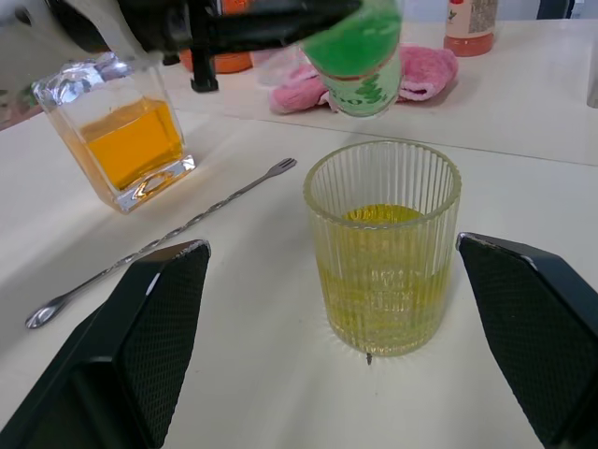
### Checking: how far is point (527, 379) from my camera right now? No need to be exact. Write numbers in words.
seven centimetres

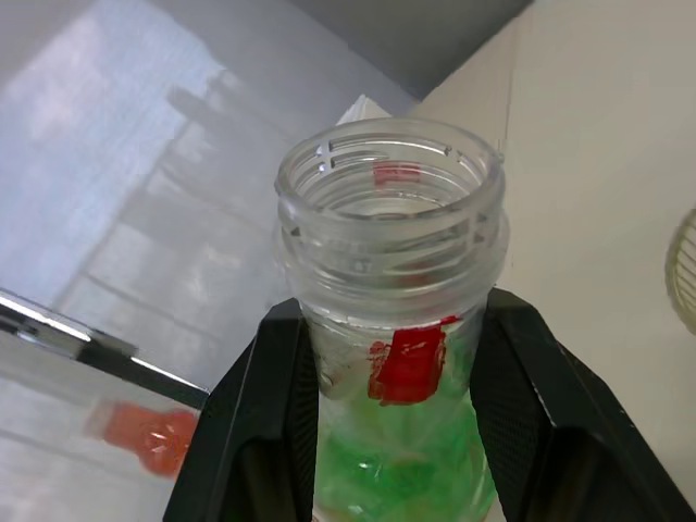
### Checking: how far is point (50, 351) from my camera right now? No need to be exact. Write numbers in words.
fifty-nine centimetres

